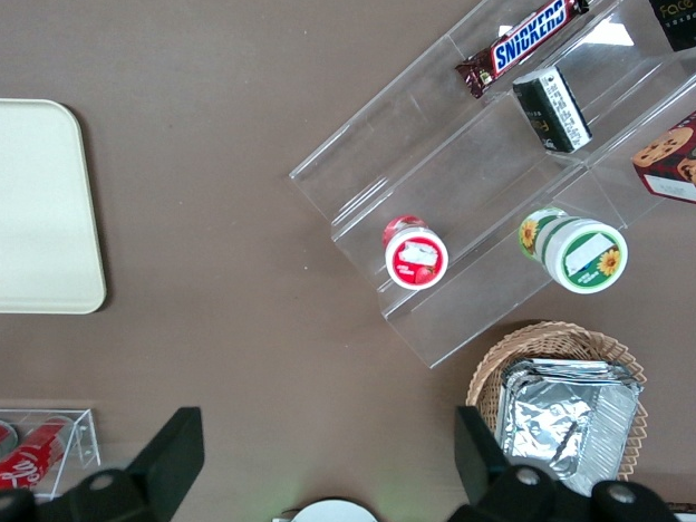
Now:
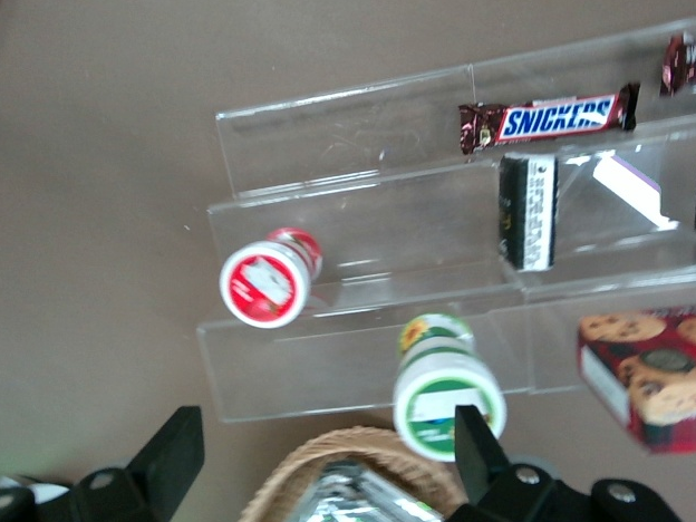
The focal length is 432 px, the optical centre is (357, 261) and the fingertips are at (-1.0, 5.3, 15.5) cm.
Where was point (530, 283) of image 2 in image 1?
[583, 157]
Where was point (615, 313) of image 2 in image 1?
[652, 142]
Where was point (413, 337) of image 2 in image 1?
[530, 234]
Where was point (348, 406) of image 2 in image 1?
[505, 311]
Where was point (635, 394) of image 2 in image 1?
out of view
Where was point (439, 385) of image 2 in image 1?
[575, 244]
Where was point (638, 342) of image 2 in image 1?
[681, 148]
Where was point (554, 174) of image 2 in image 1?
[560, 76]
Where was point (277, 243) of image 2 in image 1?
[406, 228]
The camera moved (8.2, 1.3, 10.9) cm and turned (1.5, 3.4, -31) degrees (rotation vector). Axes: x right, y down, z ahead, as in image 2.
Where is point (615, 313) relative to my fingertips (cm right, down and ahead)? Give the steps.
In image 1: (652, 142)
Lens distortion: small, but the point shifts too little to triangulate reliably
Estimated depth ≈ 27.9 cm
Right of the camera = (x − centre x) × depth ÷ focal length = (615 − 357) × 27.9 ÷ 432 = 16.7 cm
Down from the camera = (y − centre y) × depth ÷ focal length = (313 − 261) × 27.9 ÷ 432 = 3.4 cm
Offset = (right, down, depth) − fingertips = (16.7, 3.4, 27.9) − (-1.0, 5.3, 15.5) = (17.7, -1.9, 12.4) cm
Would the fingertips close on that exact spot? no
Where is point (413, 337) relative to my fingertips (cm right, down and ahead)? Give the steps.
In image 1: (530, 234)
Lens distortion: small
Without the rotation = (530, 234) rotated by (-1.5, -3.4, 31) degrees = (489, 330)
Parallax in x = 489 − 413 = 76 px
Pixels from centre = 489 − 357 = 132 px
Depth = (focal length × move right − pixels from centre × move ahead) ÷ parallax = (432 × 8.2 − 132 × 10.9) ÷ 76 = (3542.4 − 1438.8) ÷ 76 = 2103.6 ÷ 76 = 27.7 cm
Right of the camera = (x − centre x) × depth ÷ focal length = (413 − 357) × 27.7 ÷ 432 = 3.6 cm
Down from the camera = (y − centre y) × depth ÷ focal length = (337 − 261) × 27.7 ÷ 432 = 4.9 cm
Offset = (right, down, depth) − fingertips = (3.6, 4.9, 27.7) − (-1.0, 5.3, 15.5) = (4.6, -0.4, 12.2) cm
Would the fingertips close on that exact spot? no
